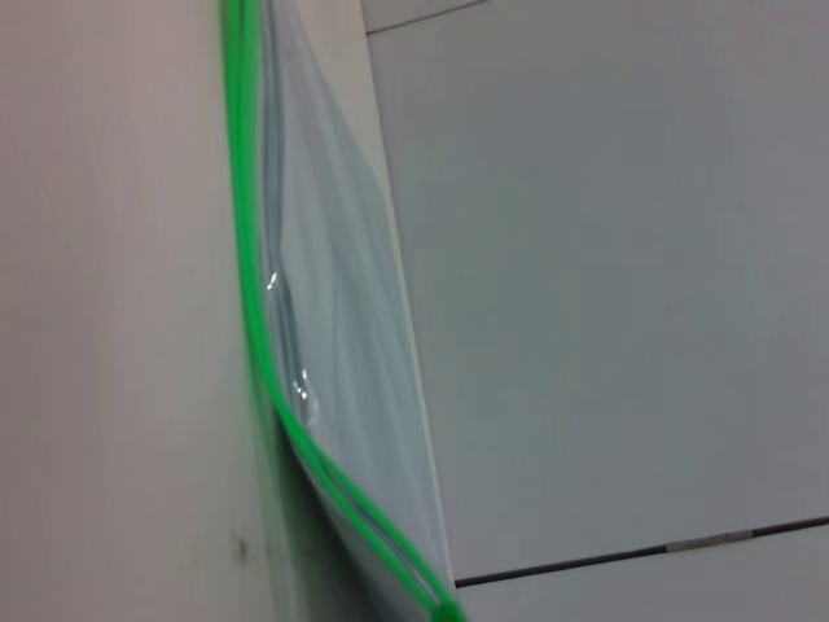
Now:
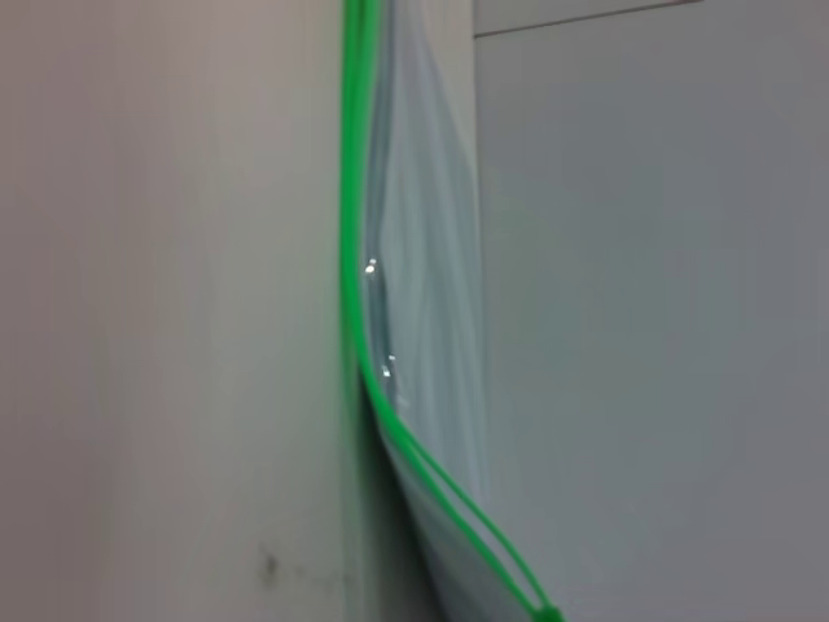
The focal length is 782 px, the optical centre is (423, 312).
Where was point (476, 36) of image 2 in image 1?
[368, 34]
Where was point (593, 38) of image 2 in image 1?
[479, 25]
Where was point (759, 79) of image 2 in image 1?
[633, 49]
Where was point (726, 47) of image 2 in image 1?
[600, 22]
